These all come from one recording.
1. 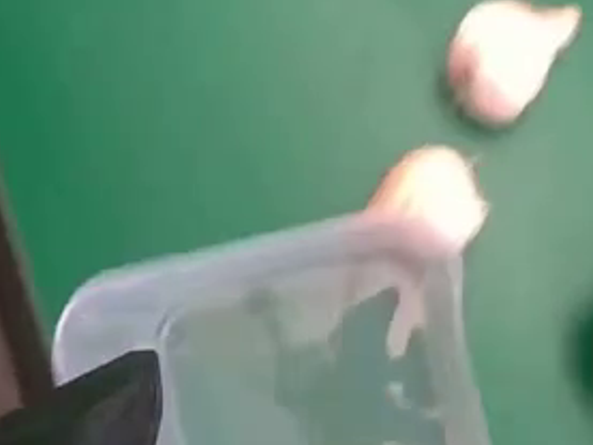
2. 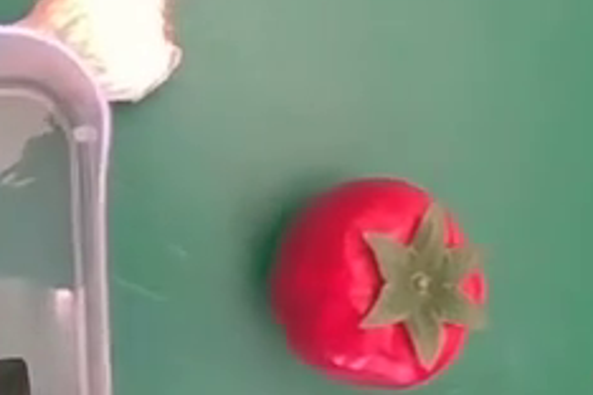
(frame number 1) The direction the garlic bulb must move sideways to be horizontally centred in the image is left.
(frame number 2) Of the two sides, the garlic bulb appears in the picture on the left.
